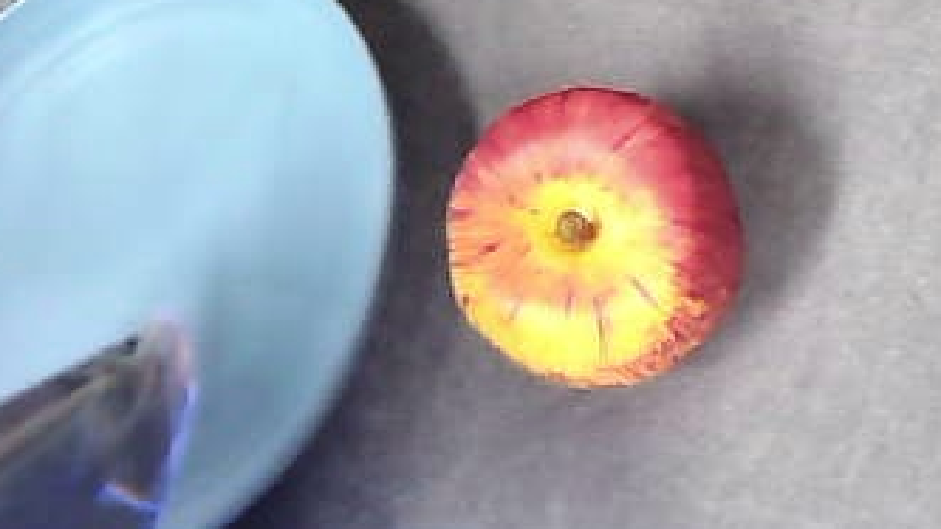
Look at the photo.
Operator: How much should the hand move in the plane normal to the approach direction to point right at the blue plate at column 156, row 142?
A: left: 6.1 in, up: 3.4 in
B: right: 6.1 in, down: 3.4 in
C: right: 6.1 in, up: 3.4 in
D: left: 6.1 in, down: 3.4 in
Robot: D
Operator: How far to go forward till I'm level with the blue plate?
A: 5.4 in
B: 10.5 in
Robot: B
